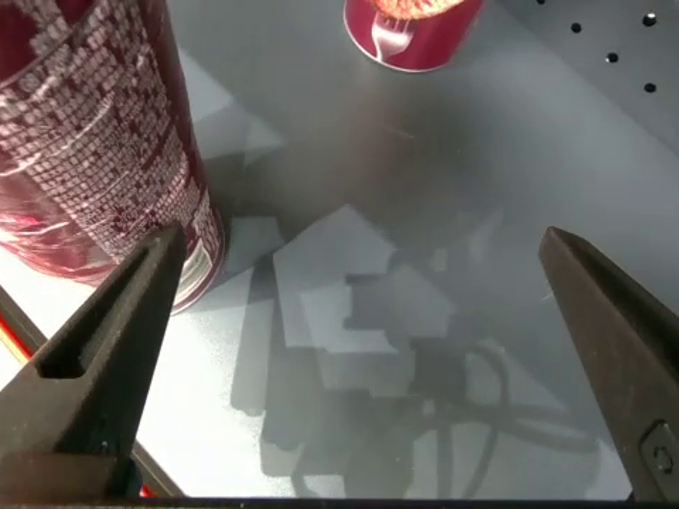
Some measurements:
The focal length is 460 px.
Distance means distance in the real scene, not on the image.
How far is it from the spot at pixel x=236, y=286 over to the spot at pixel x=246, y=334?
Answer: 2.2 cm
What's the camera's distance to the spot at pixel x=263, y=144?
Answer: 22.7 cm
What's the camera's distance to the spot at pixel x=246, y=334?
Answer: 19.6 cm
